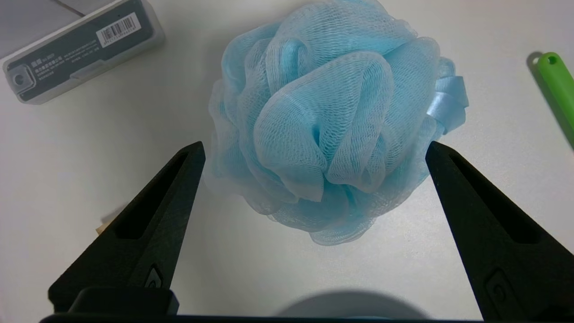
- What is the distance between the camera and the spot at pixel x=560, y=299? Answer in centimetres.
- Its depth is about 6.1 centimetres.
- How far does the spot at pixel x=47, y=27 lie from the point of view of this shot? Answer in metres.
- That's 0.230 metres.
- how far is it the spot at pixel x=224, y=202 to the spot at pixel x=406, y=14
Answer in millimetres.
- Best guess: 208 millimetres.
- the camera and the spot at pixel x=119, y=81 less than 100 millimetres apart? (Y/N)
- N
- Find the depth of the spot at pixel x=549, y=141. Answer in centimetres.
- 22.4 centimetres from the camera.
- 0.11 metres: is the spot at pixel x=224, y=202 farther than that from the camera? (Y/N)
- Y
